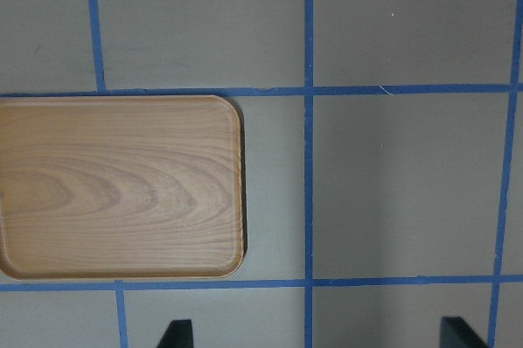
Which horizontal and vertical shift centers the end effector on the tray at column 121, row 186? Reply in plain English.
209 millimeters to the left and 18 millimeters up.

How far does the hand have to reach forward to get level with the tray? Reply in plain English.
Approx. 336 millimeters.

